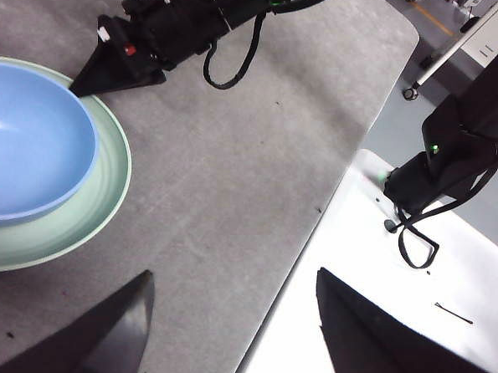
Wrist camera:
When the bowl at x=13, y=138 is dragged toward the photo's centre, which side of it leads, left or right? right
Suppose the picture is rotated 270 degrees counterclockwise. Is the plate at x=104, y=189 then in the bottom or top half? top
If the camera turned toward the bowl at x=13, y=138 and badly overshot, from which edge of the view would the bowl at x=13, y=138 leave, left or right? right
